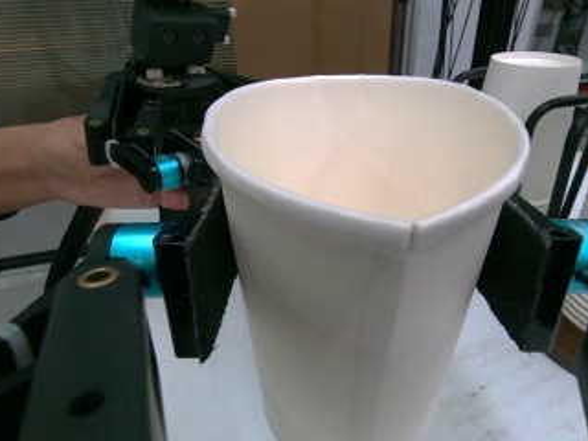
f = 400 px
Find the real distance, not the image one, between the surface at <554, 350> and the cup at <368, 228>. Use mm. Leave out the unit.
225
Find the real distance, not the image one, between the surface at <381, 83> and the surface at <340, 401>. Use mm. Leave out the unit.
72
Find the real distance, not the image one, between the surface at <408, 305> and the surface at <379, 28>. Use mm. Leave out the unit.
2038
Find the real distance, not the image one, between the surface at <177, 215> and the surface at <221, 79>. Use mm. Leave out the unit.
97
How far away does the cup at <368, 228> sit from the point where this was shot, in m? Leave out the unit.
0.054
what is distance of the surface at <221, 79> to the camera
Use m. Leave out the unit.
0.247
